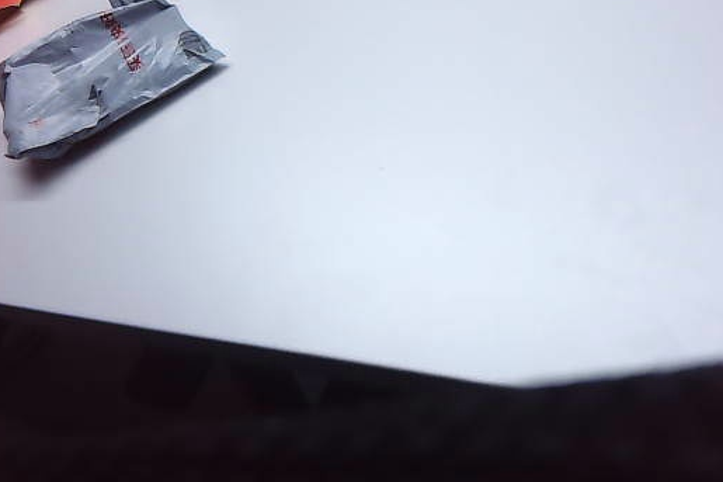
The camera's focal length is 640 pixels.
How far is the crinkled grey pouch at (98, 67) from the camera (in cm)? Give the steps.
True size ≈ 21.3 cm
Endpoints: (5, 122), (182, 20)
Size in pixels = √((182 - 5)² + (122 - 20)²) = 204 px
Distance from the camera = focal length · true size / size in pixels = 640 · 21.3 / 204 = 66.8 cm
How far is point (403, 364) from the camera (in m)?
0.321
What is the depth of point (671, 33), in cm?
42.5
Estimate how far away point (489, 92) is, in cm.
45.7
